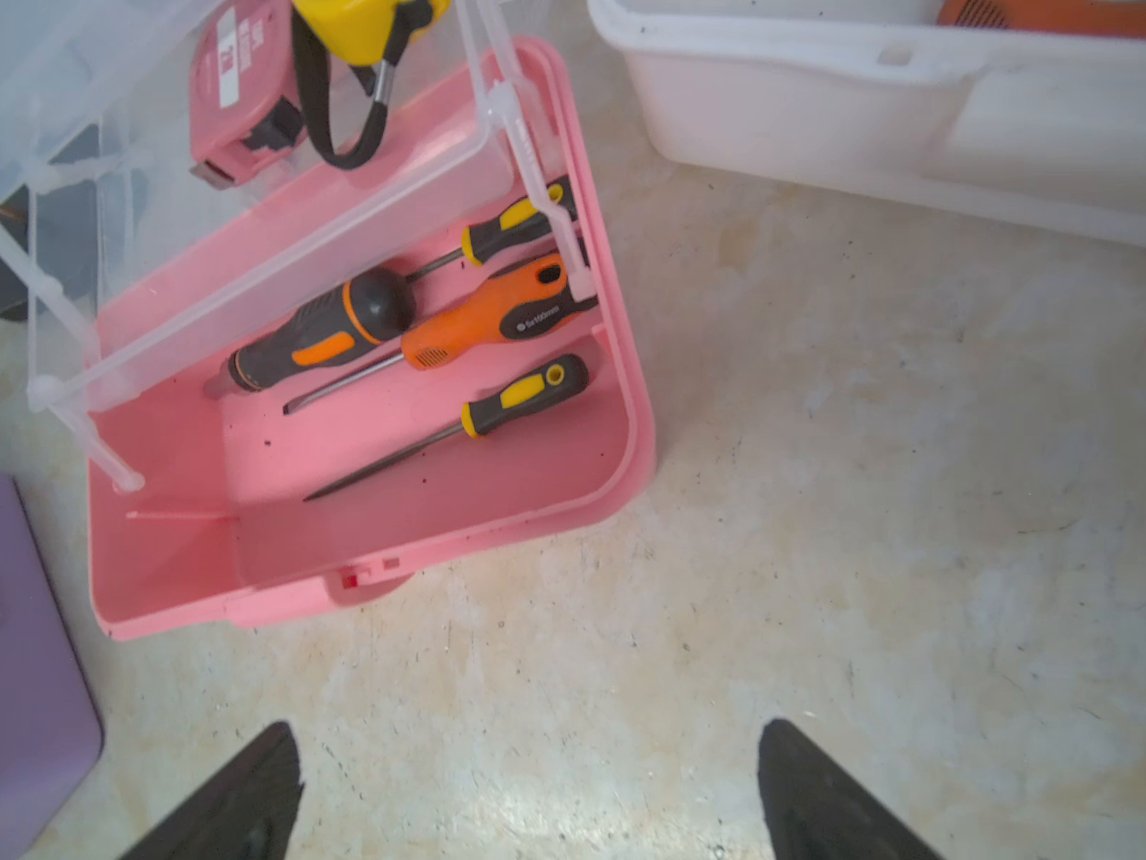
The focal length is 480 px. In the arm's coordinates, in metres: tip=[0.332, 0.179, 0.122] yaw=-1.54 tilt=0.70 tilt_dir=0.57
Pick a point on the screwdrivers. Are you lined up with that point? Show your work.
Screwdrivers: at (488, 319)
Spot straight below the gripper: (643, 610)
Offset right in the picture ≈ -0.057 m
Offset up in the picture ≈ 0.111 m
Picture right, in the arm's axes = (cos(yaw), sin(yaw)) = (cos(-1.54), sin(-1.54)) = (0.031, -1.000)
Picture up, in the arm's axes = (-sin(yaw), cos(yaw)) = (1.000, 0.031)
Move = offset right * picture right + offset up * picture up = -0.057 * (0.031, -1.000) + 0.111 * (1.000, 0.031) = (0.109, 0.060) m
Goal = tip + move = (0.332, 0.179) + (0.109, 0.060) = (0.441, 0.239) m
Length of the move = sqrt(0.109^2 + 0.060^2) = 0.124 m
Lined up (within 0.02 m)? 0.124 >= 0.02, so no
